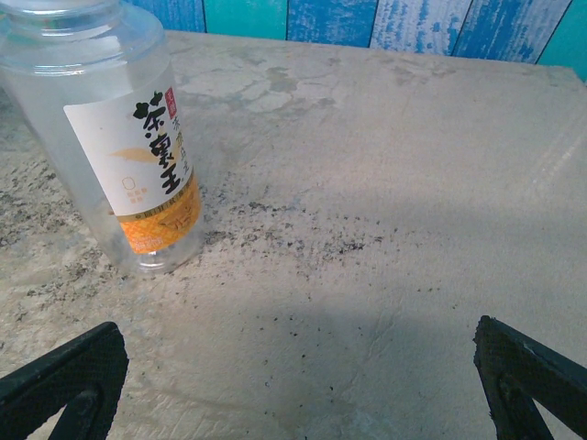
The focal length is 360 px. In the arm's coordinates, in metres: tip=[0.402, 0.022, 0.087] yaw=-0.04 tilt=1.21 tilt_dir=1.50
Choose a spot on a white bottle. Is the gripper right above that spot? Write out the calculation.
White bottle: pixel (86, 72)
Going straight down, the gripper lands at: (286, 416)
Gap right in the picture ≈ -0.069 m
Gap up in the picture ≈ 0.068 m
Picture right, in the arm's axes = (cos(yaw), sin(yaw)) = (cos(-0.04), sin(-0.04)) = (0.999, -0.040)
Picture up, in the arm's axes = (-sin(yaw), cos(yaw)) = (0.040, 0.999)
Move = gap right * picture right + gap up * picture up = -0.069 * (0.999, -0.040) + 0.068 * (0.040, 0.999) = (-0.066, 0.071) m
Goal = tip + move = (0.402, 0.022) + (-0.066, 0.071) = (0.336, 0.093) m
Distance to move = sqrt((-0.066)^2 + 0.071^2) = 0.097 m
Lined up (within 0.02 m)? 0.097 >= 0.02, so no
